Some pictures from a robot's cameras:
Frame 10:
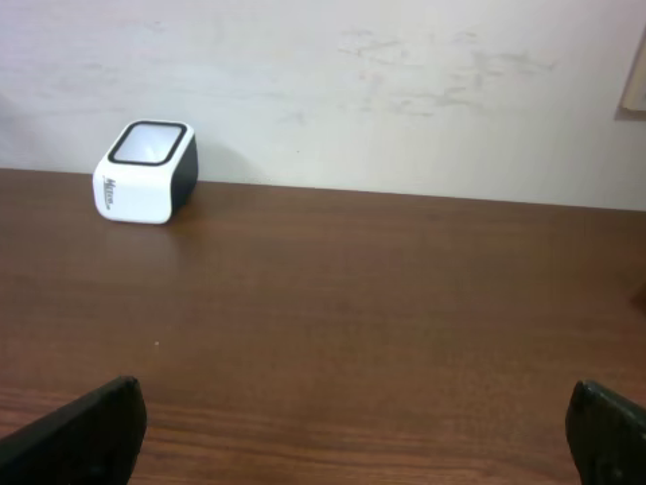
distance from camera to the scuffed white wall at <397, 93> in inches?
about 22.5 inches
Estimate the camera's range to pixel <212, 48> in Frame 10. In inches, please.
about 22.4 inches
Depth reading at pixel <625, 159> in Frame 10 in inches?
about 22.9 inches
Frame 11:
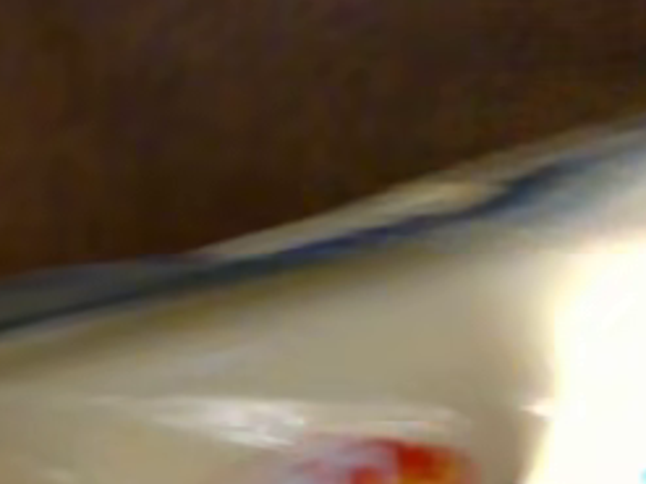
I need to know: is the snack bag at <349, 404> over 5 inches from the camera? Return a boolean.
false
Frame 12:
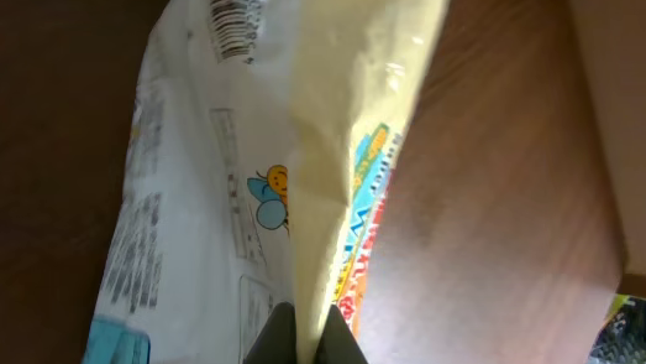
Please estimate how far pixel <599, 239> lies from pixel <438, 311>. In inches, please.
about 11.6 inches
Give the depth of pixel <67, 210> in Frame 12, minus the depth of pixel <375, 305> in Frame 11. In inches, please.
1.8 inches
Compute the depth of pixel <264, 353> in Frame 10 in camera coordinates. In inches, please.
about 13.7 inches
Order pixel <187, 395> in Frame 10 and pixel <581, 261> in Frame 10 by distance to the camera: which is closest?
pixel <187, 395> in Frame 10
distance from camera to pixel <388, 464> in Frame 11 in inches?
about 4.0 inches
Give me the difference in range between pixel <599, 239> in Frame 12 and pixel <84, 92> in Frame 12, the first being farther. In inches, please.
about 12.5 inches
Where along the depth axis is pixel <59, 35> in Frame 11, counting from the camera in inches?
about 3.3 inches
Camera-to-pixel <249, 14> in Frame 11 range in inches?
about 3.6 inches
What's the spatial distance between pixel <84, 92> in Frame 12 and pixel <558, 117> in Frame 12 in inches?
about 16.2 inches
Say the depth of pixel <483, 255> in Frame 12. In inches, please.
about 12.6 inches
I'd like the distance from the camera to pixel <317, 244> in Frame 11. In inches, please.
about 3.9 inches
